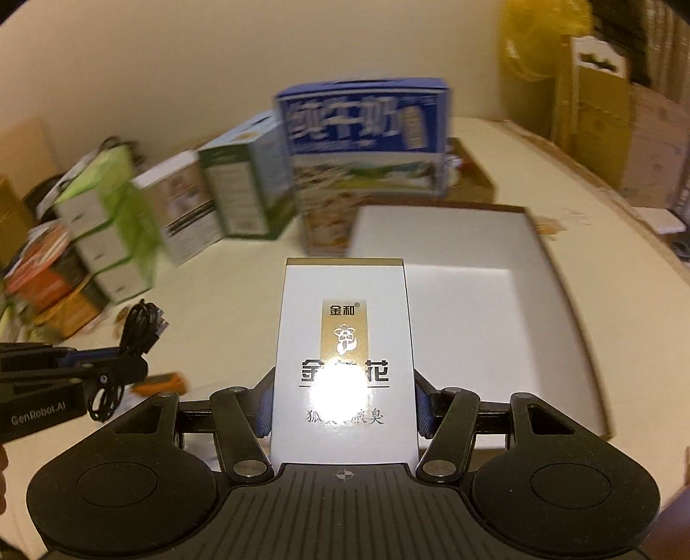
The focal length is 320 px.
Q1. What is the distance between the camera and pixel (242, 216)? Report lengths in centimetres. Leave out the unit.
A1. 58.2

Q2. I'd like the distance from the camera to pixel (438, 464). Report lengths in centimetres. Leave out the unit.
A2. 5.9

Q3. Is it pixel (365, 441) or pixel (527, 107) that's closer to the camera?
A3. pixel (365, 441)

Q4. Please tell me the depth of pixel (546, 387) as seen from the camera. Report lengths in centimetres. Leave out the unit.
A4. 30.0

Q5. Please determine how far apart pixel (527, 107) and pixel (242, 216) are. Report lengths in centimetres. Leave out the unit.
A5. 127.6

